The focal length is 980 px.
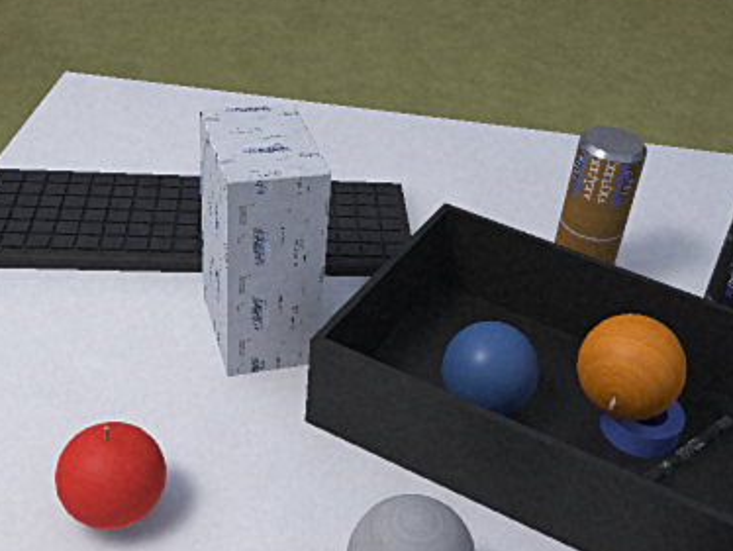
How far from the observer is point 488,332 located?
659mm

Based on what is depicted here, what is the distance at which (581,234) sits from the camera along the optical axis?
2.563 ft

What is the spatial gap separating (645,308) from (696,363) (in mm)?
57

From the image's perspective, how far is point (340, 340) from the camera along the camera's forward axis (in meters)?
0.660

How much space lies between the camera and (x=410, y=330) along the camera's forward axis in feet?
2.484

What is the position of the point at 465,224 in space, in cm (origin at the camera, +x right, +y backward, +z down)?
(7.8, -76.7, -4.0)

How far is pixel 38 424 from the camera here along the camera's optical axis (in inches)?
25.72

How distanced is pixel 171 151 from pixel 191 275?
0.196 meters

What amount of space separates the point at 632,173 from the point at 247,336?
0.316 metres

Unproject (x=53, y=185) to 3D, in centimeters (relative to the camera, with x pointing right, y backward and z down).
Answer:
(-26.8, -85.0, -7.7)

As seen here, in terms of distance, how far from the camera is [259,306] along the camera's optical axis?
2.207 feet

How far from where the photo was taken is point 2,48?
8.938 ft

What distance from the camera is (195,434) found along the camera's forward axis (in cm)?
65.7
